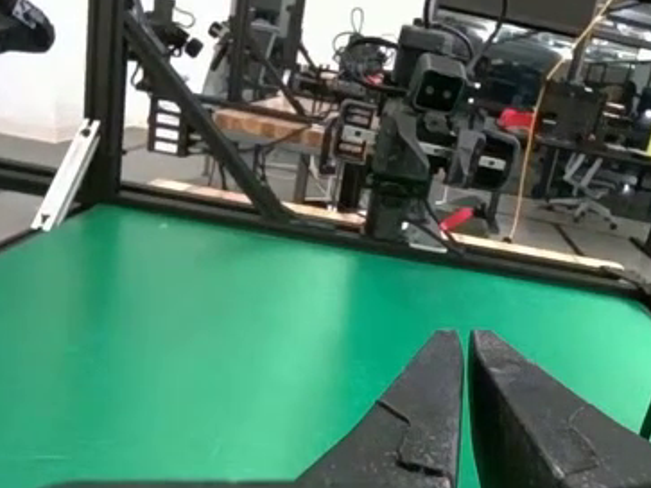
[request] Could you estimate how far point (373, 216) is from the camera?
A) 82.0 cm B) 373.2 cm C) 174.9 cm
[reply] A
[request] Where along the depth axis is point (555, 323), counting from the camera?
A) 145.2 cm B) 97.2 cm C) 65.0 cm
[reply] C
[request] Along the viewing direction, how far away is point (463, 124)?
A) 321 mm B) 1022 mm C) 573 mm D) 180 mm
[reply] C
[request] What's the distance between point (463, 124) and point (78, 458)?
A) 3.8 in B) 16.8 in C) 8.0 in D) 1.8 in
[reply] B
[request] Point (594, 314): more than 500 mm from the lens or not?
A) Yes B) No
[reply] A
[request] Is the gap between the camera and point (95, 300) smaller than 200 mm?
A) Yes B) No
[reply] B
